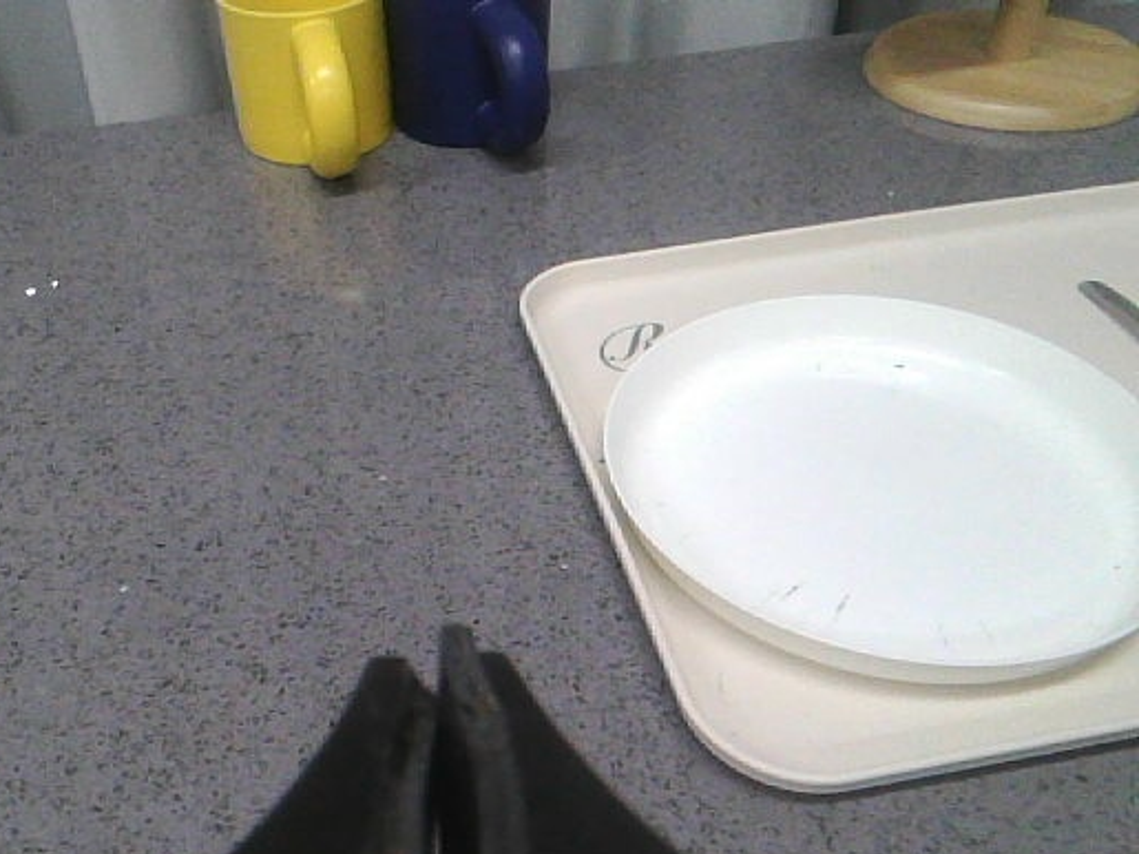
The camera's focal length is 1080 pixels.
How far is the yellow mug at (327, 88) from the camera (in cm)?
57.1
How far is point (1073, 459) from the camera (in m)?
0.379
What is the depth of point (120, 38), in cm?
61.9
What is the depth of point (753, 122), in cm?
59.9
